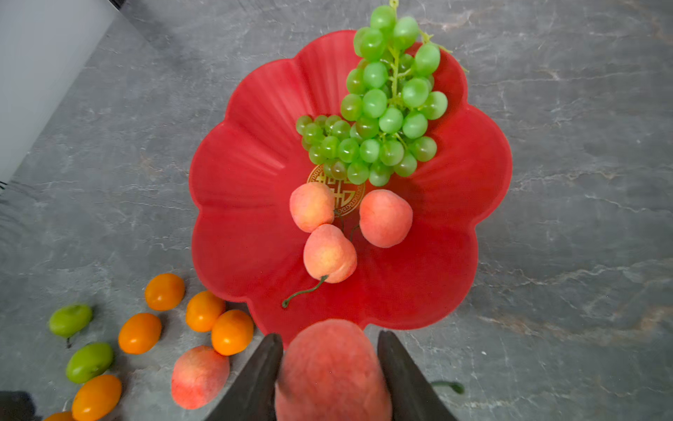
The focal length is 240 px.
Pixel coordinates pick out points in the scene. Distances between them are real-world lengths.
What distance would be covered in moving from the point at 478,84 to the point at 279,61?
7.77 inches

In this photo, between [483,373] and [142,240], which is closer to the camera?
[483,373]

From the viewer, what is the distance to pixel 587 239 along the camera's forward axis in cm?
17.4

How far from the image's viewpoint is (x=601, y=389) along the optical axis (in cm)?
15.0

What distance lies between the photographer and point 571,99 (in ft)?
0.675

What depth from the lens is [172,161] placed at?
0.302 m

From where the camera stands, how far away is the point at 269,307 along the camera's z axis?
0.170 metres

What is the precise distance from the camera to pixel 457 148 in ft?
0.596

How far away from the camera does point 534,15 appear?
23.8 cm

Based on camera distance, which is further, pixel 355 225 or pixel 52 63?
pixel 52 63

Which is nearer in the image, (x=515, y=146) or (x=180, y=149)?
(x=515, y=146)

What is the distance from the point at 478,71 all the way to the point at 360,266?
0.707 feet

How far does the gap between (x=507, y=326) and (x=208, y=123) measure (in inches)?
14.34

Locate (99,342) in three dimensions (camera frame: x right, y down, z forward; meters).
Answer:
(-0.243, 0.131, 0.250)

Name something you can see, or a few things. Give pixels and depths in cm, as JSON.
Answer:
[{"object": "fruit bowl", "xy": [248, 182], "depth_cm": 24.3}, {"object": "grapes", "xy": [380, 107], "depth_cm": 17.1}, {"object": "gold emblem", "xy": [342, 193], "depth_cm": 22.9}]

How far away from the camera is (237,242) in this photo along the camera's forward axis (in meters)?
0.211

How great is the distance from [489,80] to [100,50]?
626 mm

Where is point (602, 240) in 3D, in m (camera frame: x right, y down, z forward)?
(0.200, 0.021, 0.172)
